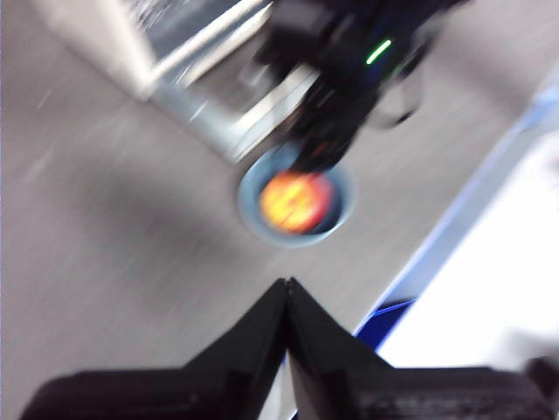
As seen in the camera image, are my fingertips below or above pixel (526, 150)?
The fingertips appear below pixel (526, 150) in the camera image.

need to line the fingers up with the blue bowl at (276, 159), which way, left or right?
Left, as far as I can tell.

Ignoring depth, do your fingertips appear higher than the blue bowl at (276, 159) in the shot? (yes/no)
No.

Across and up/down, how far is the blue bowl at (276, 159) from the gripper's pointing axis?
Move the gripper 1.1 cm to the left and 3.5 cm down.

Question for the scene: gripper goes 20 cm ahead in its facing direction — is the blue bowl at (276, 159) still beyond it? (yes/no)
yes

